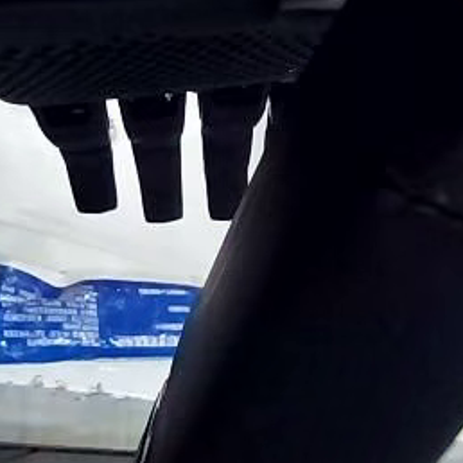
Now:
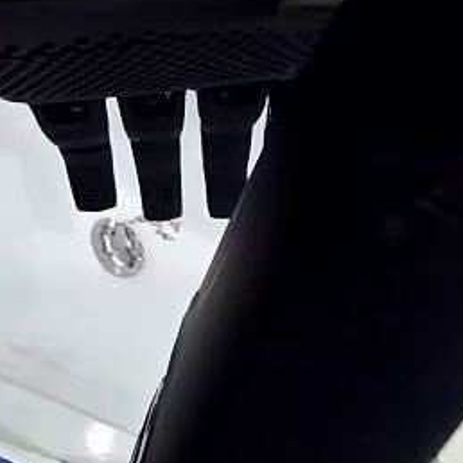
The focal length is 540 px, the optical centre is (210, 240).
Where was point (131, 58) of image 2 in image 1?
on the gripper
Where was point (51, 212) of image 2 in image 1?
hidden
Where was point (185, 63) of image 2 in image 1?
on the gripper
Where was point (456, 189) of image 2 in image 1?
on the gripper
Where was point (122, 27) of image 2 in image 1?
on the gripper
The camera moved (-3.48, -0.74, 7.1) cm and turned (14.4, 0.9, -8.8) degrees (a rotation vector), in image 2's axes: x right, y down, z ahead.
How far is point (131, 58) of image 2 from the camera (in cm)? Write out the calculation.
Same point in image 1: it moves with the camera, so can't triangulate
Depth by eye ≈ 7.1 cm
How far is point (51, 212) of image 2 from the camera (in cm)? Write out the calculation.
Same point in image 1: hidden, so can't triangulate
Depth by eye ≈ 42.2 cm
